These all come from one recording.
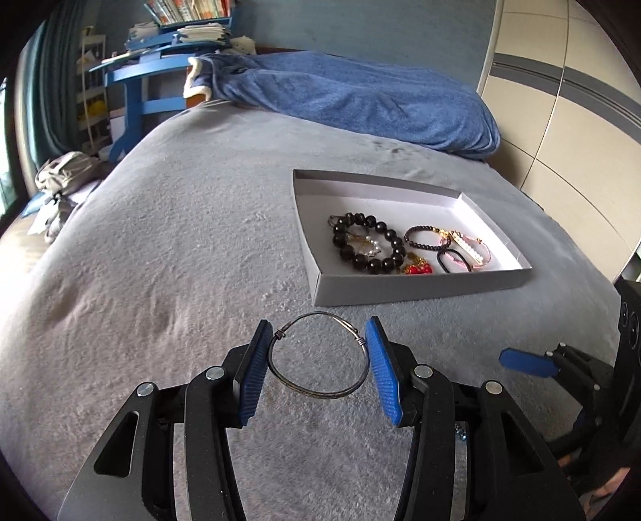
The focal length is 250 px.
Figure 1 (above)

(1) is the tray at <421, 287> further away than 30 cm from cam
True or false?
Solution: False
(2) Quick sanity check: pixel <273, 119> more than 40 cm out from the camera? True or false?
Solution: True
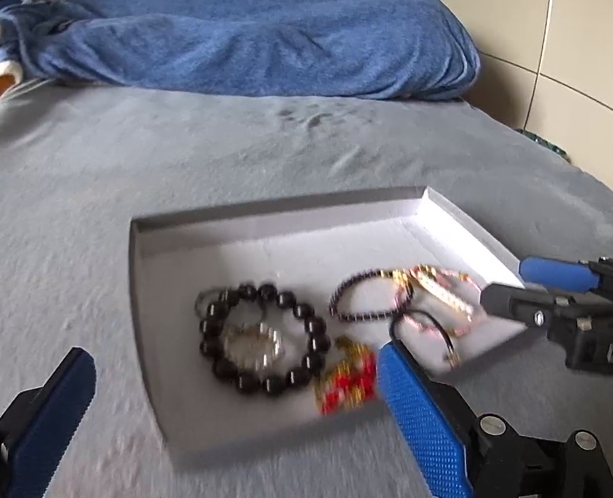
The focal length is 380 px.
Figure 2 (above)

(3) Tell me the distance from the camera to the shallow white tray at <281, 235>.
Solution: Approximately 32.6 cm
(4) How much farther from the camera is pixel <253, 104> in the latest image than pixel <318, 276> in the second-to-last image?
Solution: 57.2 cm
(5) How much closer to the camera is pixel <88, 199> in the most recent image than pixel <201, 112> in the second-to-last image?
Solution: 20.0 cm
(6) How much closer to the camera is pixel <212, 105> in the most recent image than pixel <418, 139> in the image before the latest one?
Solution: 15.5 cm
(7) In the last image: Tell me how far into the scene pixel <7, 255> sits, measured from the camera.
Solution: Approximately 24.5 cm
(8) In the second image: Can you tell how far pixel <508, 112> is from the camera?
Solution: Approximately 145.3 cm
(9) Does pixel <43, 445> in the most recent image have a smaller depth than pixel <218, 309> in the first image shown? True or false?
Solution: True
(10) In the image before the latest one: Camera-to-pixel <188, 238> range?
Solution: Approximately 21.7 cm
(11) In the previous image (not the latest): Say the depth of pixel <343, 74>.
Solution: Approximately 86.9 cm
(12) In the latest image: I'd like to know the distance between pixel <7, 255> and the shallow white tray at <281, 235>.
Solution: Approximately 24.3 cm
